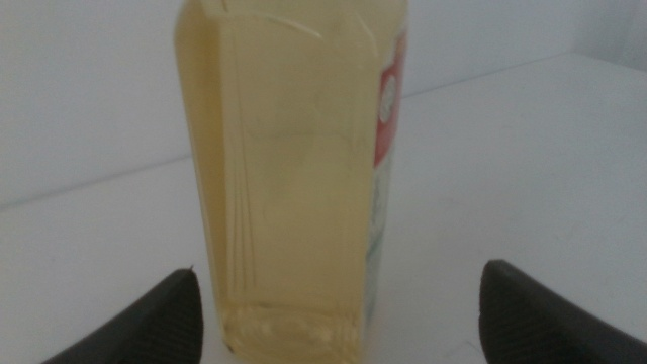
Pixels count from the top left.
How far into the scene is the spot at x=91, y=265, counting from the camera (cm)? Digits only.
22.1
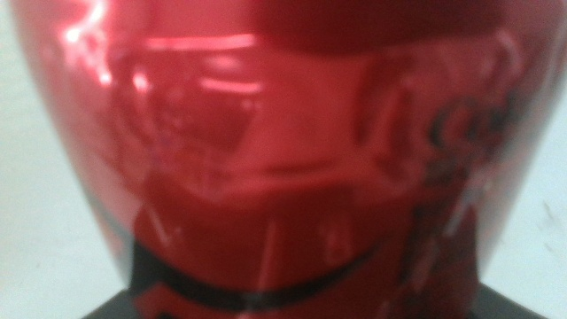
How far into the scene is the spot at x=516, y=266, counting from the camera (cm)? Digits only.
25.9
